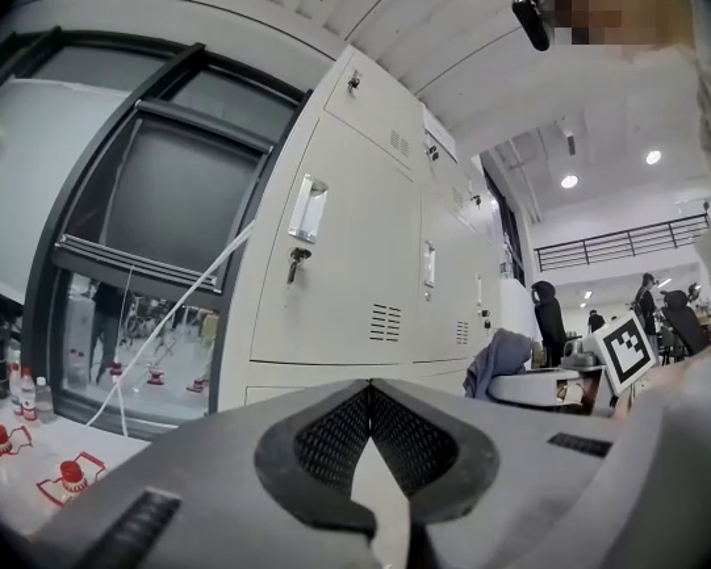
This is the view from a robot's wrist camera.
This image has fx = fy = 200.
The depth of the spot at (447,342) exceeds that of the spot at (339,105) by 10.7 centimeters.
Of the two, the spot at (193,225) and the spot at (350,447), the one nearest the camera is the spot at (350,447).
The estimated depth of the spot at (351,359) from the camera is 29.6 centimeters.
